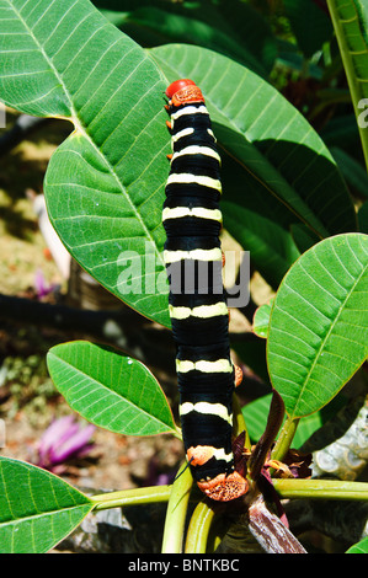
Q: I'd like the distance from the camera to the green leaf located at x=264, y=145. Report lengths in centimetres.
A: 26.0cm.
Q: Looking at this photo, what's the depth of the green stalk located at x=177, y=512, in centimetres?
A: 20.4cm.
